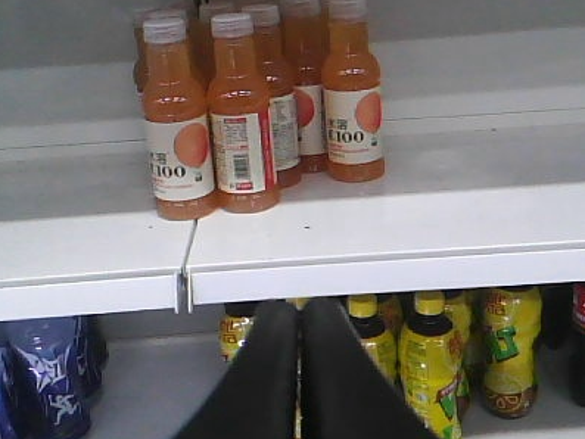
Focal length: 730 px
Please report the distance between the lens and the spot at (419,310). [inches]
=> Roughly 29.8 inches.
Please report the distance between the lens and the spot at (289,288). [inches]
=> Roughly 25.6 inches.
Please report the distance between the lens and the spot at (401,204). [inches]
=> Roughly 29.3 inches.
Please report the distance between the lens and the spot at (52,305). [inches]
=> Roughly 25.5 inches.
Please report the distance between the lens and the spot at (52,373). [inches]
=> Roughly 33.6 inches.
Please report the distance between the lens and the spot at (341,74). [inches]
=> Roughly 30.2 inches.
